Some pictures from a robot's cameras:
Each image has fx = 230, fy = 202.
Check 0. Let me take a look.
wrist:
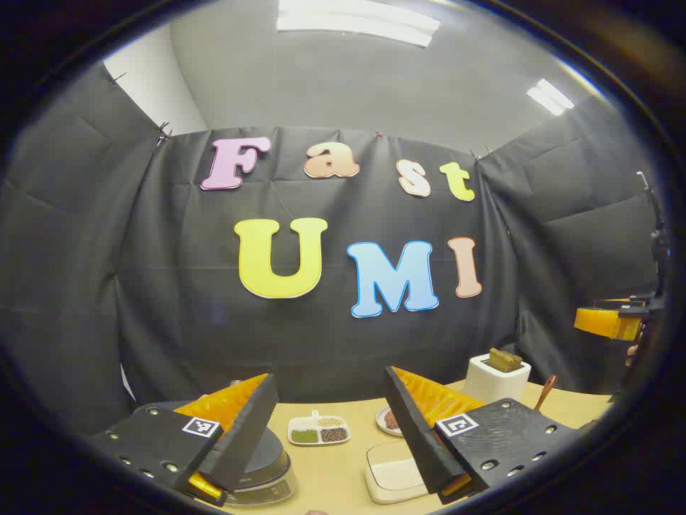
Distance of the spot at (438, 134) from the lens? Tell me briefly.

Roughly 91.0in from the viewpoint.

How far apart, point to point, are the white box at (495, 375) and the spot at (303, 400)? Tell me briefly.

~26.7in

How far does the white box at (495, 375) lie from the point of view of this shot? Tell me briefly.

Approximately 17.3in.

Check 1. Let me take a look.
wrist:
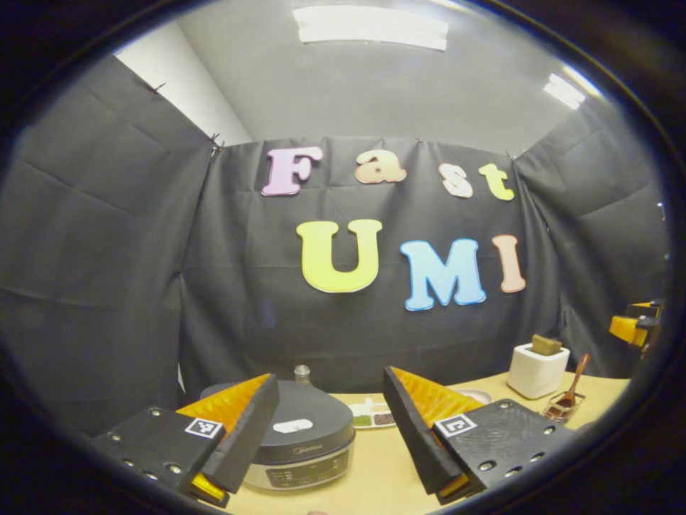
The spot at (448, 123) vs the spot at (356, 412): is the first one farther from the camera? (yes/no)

Yes.

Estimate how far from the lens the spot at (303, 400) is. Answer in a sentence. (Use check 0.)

The depth is 27.8in.

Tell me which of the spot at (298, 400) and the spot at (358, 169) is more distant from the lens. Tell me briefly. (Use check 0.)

Probably the spot at (358, 169).

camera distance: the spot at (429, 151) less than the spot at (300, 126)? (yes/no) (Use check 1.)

Yes.

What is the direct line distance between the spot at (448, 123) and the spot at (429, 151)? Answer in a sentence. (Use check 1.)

They're about 69.7in apart.

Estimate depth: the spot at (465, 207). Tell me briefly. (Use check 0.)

Depth: 42.1in.

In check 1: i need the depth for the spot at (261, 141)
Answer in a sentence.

Its depth is about 44.8in.

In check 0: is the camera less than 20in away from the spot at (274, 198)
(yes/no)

No.

